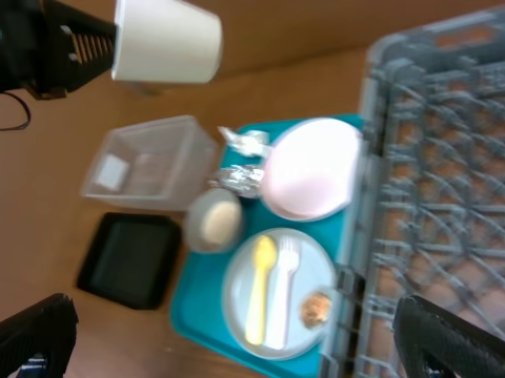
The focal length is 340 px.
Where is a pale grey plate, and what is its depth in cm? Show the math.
Location: (314, 276)
Opposite edges: (264, 357), (288, 229)
Apparent size = √((288 - 264)² + (357 - 229)²) = 130 px
Actual size ≈ 18.6 cm
Distance = focal length × actual size / apparent size = 340 × 18.6 / 130 = 48.6 cm
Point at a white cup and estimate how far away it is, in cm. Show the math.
Location: (168, 38)
Opposite edges: (117, 39), (221, 43)
Apparent size = √((221 - 117)² + (43 - 39)²) = 104 px
Actual size ≈ 8.7 cm
Distance = focal length × actual size / apparent size = 340 × 8.7 / 104 = 28.4 cm
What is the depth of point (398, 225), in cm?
43.6
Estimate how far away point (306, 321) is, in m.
0.46
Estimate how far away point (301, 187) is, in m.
0.57
